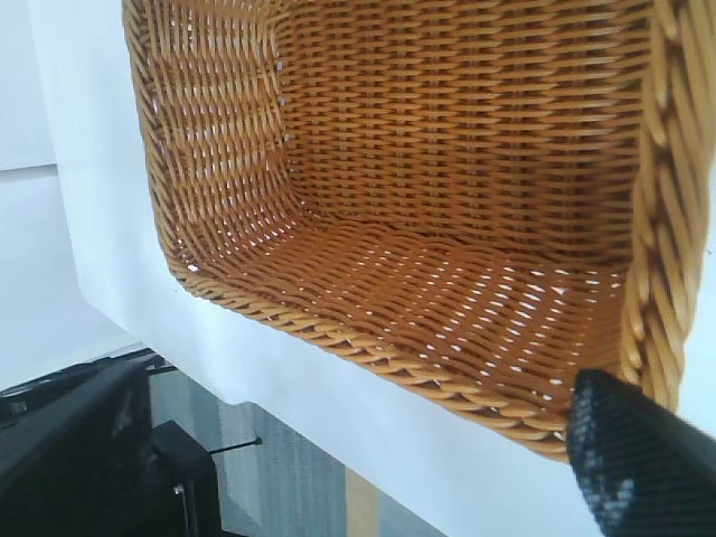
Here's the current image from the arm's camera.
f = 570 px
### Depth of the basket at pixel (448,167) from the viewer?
I'd estimate 28.5 cm.

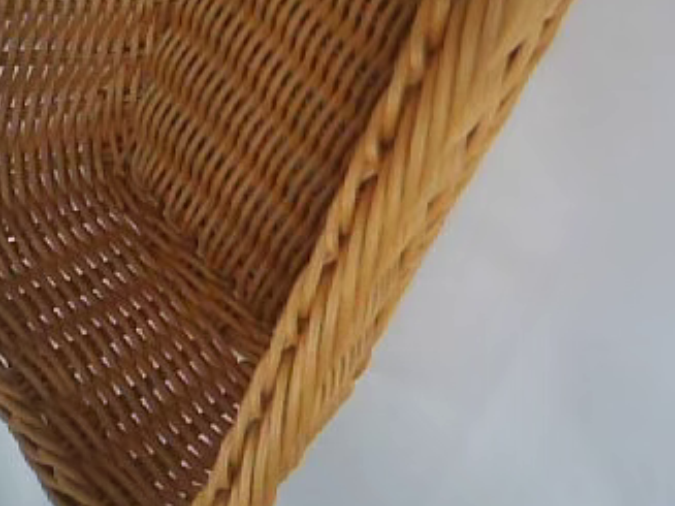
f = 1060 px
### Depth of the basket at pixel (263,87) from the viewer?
I'd estimate 33.8 cm.

